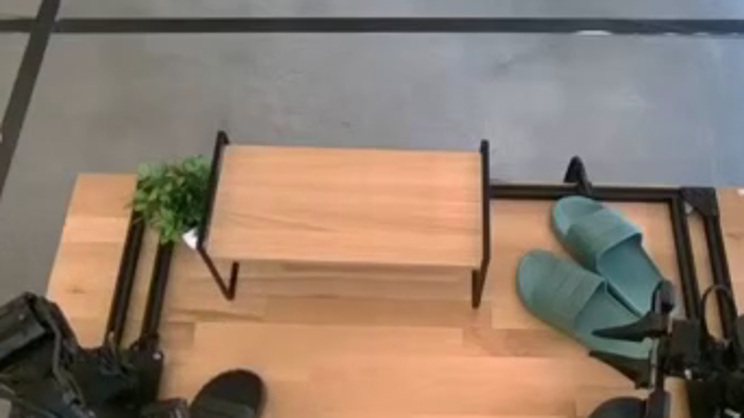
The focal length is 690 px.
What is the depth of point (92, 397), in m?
0.891
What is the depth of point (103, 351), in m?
0.913
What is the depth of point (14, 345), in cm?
66.4
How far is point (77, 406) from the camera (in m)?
0.662
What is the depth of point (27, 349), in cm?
67.3
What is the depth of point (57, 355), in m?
0.661
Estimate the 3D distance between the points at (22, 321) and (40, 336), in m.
0.021
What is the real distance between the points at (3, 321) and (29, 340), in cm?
3.0
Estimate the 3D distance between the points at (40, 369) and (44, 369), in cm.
0.7
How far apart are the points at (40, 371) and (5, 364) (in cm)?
9.0
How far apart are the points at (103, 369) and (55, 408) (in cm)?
25.5
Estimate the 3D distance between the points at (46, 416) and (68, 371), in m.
0.054
